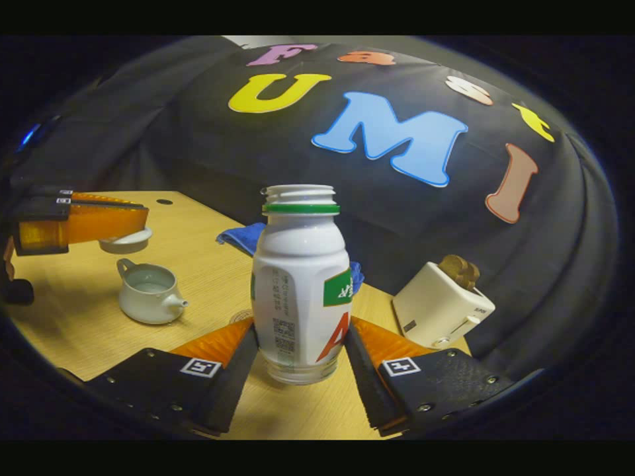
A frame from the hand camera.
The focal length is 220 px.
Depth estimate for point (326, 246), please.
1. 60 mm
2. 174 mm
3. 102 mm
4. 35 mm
3

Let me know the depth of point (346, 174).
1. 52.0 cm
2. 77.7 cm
1

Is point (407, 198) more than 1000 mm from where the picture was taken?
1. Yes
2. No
2

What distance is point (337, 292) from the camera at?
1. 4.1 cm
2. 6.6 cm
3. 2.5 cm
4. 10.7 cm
4

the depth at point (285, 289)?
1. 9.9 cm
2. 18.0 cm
1

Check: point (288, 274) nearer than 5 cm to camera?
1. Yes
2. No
2

